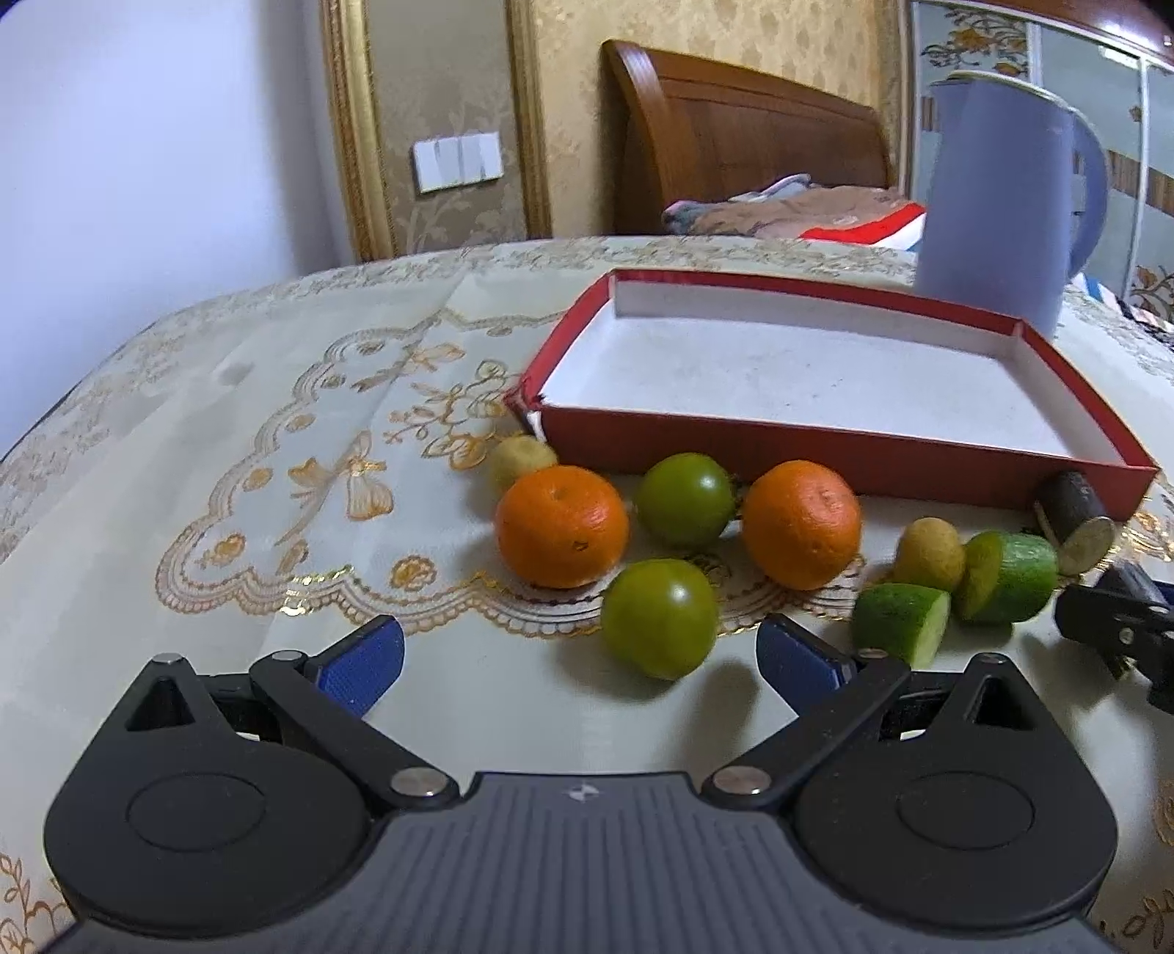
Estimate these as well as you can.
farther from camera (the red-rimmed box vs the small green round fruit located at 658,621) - the red-rimmed box
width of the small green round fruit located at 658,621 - 34 millimeters
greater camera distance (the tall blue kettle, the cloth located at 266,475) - the tall blue kettle
